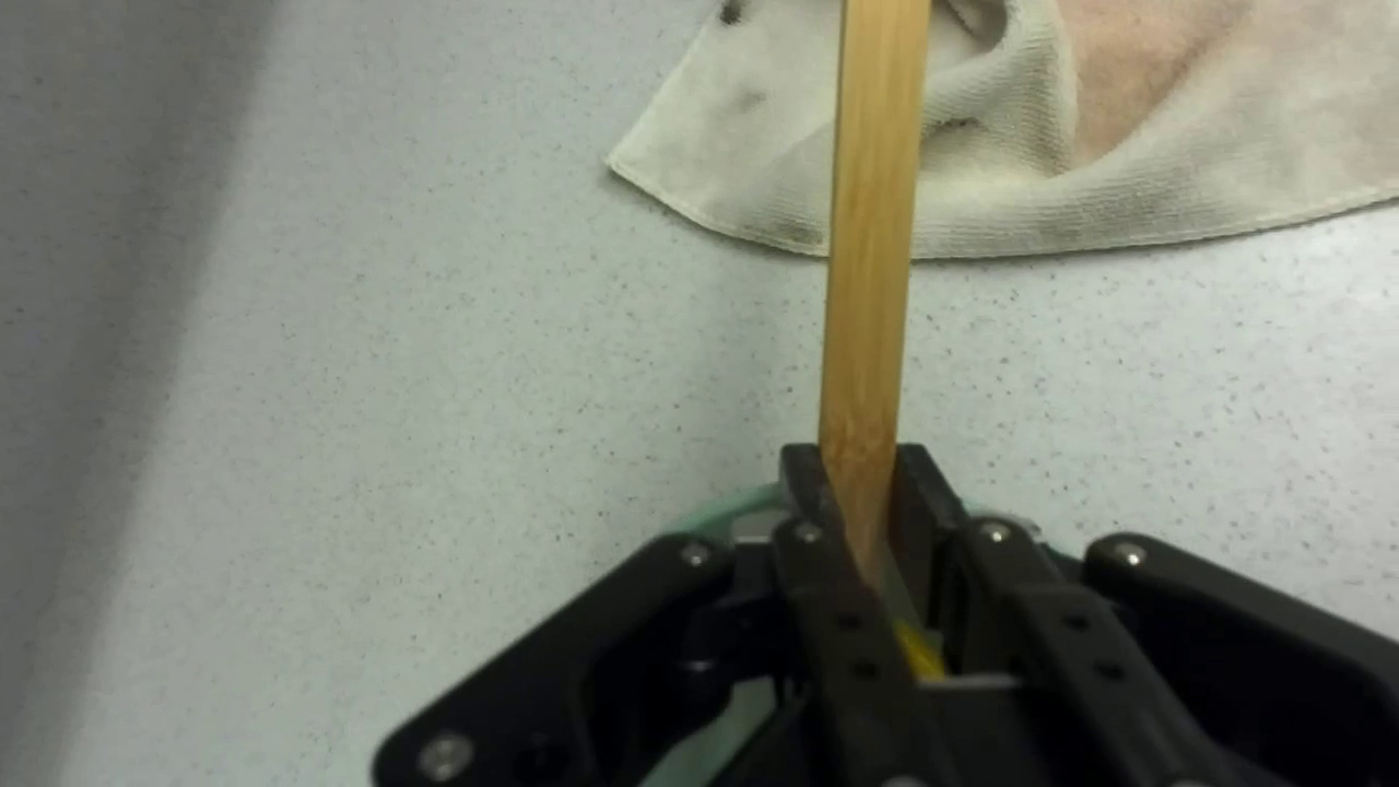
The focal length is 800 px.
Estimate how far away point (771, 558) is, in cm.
12.5
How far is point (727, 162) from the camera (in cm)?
31.2
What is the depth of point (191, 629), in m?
0.378
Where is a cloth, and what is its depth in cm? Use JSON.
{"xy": [1143, 121], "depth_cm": 25.8}
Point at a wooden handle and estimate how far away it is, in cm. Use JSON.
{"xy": [867, 162], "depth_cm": 15.3}
